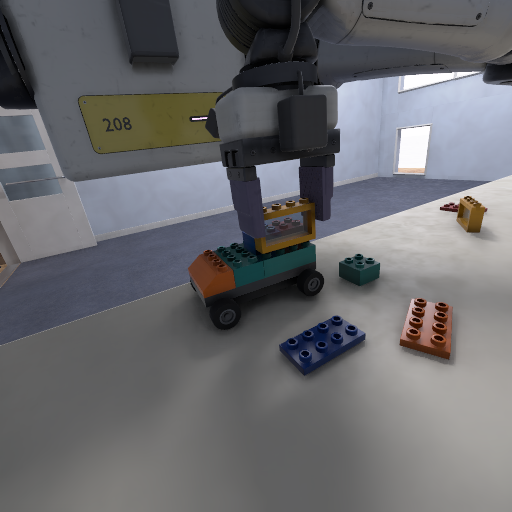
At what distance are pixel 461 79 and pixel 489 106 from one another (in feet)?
2.027

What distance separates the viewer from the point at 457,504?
0.116m

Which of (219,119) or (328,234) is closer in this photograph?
(219,119)

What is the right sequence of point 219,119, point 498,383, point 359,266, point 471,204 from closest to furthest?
point 498,383 → point 219,119 → point 359,266 → point 471,204

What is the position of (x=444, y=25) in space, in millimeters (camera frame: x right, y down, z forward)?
(151, -185, 211)

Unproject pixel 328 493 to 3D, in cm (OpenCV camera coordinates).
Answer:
(3.4, 11.3, 12.5)

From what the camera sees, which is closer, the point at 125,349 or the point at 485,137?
the point at 125,349

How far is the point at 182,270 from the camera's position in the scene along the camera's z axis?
7.471 feet

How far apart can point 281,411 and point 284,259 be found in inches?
5.55

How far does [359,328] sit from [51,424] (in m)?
0.238

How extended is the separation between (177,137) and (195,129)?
0.105 ft

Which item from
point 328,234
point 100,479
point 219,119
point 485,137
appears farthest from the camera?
point 485,137

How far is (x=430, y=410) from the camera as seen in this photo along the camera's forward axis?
0.510ft

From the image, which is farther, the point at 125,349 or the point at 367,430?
the point at 125,349

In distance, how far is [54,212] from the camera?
2.983 metres

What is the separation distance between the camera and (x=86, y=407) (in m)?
0.185

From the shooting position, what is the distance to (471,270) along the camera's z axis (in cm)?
29.5

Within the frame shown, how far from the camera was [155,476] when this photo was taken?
0.140 meters

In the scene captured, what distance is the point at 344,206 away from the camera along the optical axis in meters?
3.687

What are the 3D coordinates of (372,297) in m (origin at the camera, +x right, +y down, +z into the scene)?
(0.119, 0.042, 0.269)

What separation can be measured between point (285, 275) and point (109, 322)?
19.5 centimetres

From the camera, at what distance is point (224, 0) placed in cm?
18.8

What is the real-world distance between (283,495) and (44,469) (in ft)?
0.446
